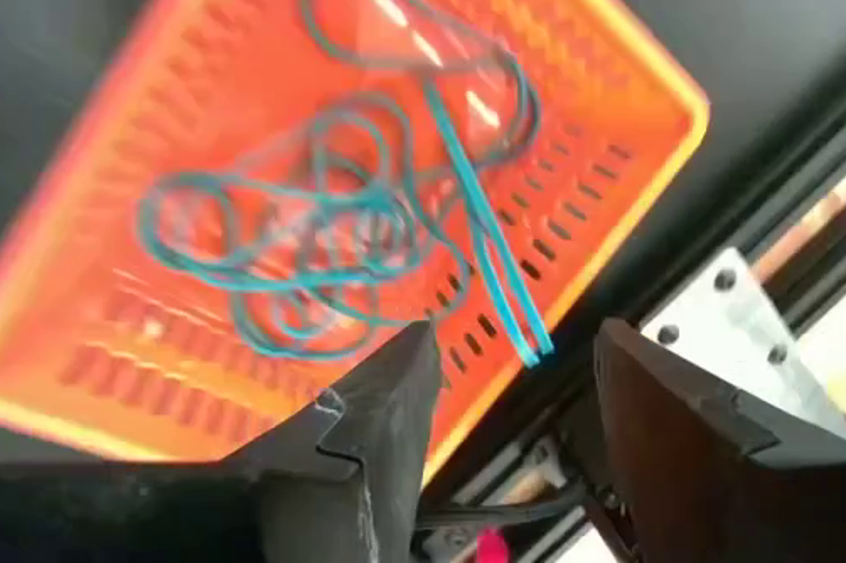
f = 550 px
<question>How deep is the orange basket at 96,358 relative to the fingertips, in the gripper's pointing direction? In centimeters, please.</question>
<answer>approximately 2.5 centimeters</answer>
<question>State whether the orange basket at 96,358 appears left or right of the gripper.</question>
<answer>left</answer>
